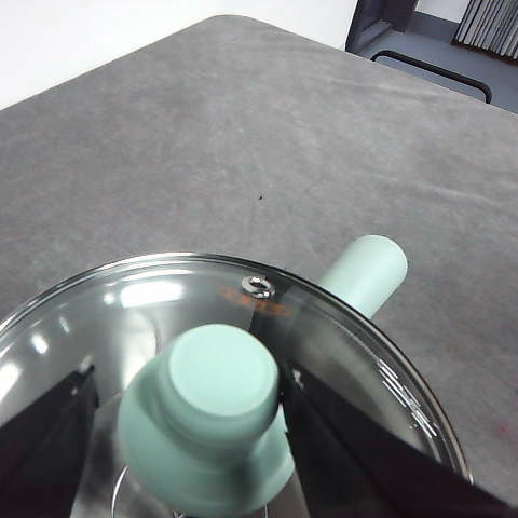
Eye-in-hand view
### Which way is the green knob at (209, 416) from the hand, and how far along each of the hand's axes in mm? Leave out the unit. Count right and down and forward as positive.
4, 1, -14

